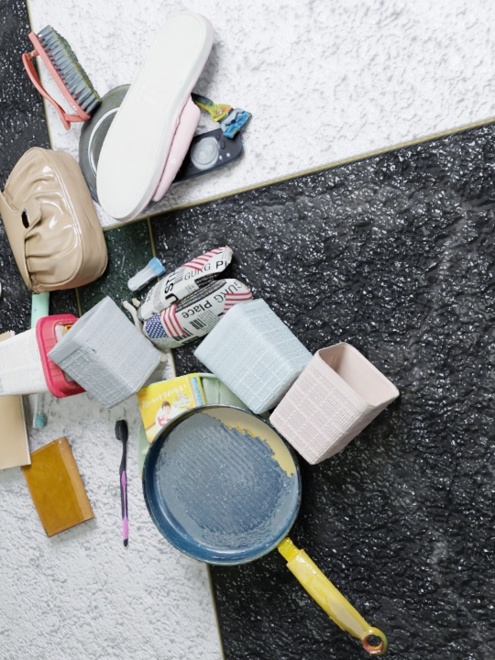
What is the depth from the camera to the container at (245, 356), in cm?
102.8
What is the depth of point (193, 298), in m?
1.069
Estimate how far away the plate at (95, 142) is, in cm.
115.7
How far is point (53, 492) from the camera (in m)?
1.270
